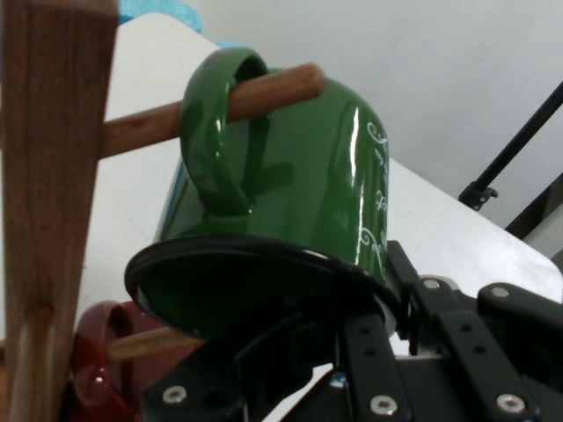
Input: Depth check: is the spot at (x=449, y=133) in front of the spot at (x=497, y=384) from the camera's point of view? Write 1 for yes and 0 for no.
Output: 0
Input: is the spot at (x=493, y=257) closer than 1000 mm to the camera
Write 1 for yes and 0 for no.
Output: 1
Input: How far away from the viewer does the spot at (x=166, y=61) sit? (Unit: mm) Use a full sentence.
Output: From the viewpoint of this photo, the spot at (x=166, y=61) is 584 mm away.
Input: Is distance camera to the spot at (x=288, y=28) smaller than 2000 mm? Write 1 for yes and 0 for no.
Output: 1
Input: how far between the spot at (x=497, y=384) and the spot at (x=449, y=133)
(Unit: mm) Use a full sentence.
Output: From the spot at (x=497, y=384) to the spot at (x=449, y=133) it is 962 mm.
Input: how far between the spot at (x=166, y=61) and the spot at (x=433, y=151)
(Unit: mm) Use a full sentence.
Output: The 3D distance between the spot at (x=166, y=61) and the spot at (x=433, y=151) comes to 623 mm.
Input: Roughly how far is the spot at (x=493, y=257) from the spot at (x=462, y=163) in the actual scene? (Unit: mm) Use a full sentence.
Output: The segment joining the spot at (x=493, y=257) and the spot at (x=462, y=163) has a length of 505 mm.
